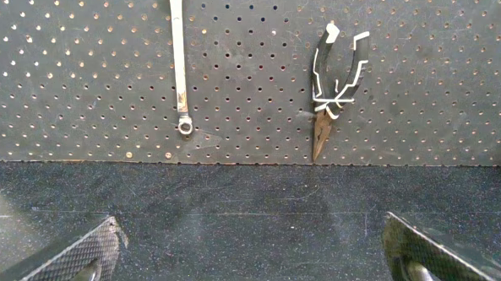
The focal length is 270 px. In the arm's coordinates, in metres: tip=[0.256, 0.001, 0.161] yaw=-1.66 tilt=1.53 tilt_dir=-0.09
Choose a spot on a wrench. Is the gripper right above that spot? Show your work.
Wrench: pixel (176, 7)
Spot straight below the gripper: below the picture
Gap right in the picture ≈ -0.089 m
Gap up in the picture ≈ 0.242 m
Picture right, in the arm's axes = (cos(yaw), sin(yaw)) = (cos(-1.66), sin(-1.66)) = (-0.089, -0.996)
Picture up, in the arm's axes = (-sin(yaw), cos(yaw)) = (0.996, -0.089)
Move = gap right × picture right + gap up × picture up = -0.089 × (-0.089, -0.996) + 0.242 × (0.996, -0.089) = (0.249, 0.067) m
New position = tip + move = (0.256, 0.001) + (0.249, 0.067) = (0.505, 0.068) m
Length of the move = √(0.249² + 0.067²) = 0.258 m
Lined up (within 0.02 m)? 0.258 ≥ 0.02, so no
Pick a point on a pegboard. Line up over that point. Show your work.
Pegboard: pixel (77, 95)
Spot straight below the gripper: below the picture
Gap right in the picture ≈ -0.217 m
Gap up in the picture ≈ 0.232 m
Picture right, in the arm's axes = (cos(yaw), sin(yaw)) = (cos(-1.66), sin(-1.66)) = (-0.089, -0.996)
Picture up, in the arm's axes = (-sin(yaw), cos(yaw)) = (0.996, -0.089)
Move = gap right × picture right + gap up × picture up = -0.217 × (-0.089, -0.996) + 0.232 × (0.996, -0.089) = (0.250, 0.195) m
New position = tip + move = (0.256, 0.001) + (0.250, 0.195) = (0.506, 0.196) m
Length of the move = √(0.250² + 0.195²) = 0.317 m
Lined up before the move (within 0.02 m)? 0.317 ≥ 0.02, so no
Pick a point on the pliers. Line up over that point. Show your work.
Pliers: pixel (334, 91)
Spot straight below the gripper: below the picture
Gap right in the picture ≈ 0.098 m
Gap up in the picture ≈ 0.256 m
Picture right, in the arm's axes = (cos(yaw), sin(yaw)) = (cos(-1.66), sin(-1.66)) = (-0.089, -0.996)
Picture up, in the arm's axes = (-sin(yaw), cos(yaw)) = (0.996, -0.089)
Move = gap right × picture right + gap up × picture up = 0.098 × (-0.089, -0.996) + 0.256 × (0.996, -0.089) = (0.246, -0.120) m
New position = tip + move = (0.256, 0.001) + (0.246, -0.120) = (0.502, -0.119) m
Length of the move = √(0.246² + (-0.120)²) = 0.274 m
Lined up before the move (within 0.02 m)? 0.274 ≥ 0.02, so no
